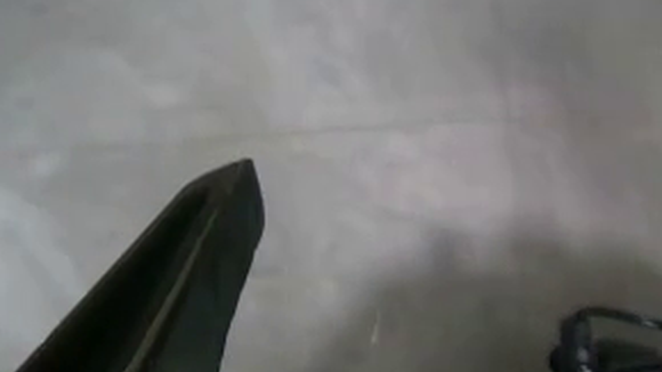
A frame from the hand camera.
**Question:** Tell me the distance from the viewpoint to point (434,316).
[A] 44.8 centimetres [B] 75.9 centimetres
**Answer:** B

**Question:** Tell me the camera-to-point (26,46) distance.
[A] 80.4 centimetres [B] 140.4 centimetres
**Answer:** A

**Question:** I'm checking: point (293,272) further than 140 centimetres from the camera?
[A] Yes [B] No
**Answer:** B

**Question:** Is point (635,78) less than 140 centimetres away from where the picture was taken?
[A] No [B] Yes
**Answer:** B

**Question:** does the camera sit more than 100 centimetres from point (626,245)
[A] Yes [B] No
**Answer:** B

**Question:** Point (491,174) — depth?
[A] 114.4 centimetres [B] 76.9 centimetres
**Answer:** B

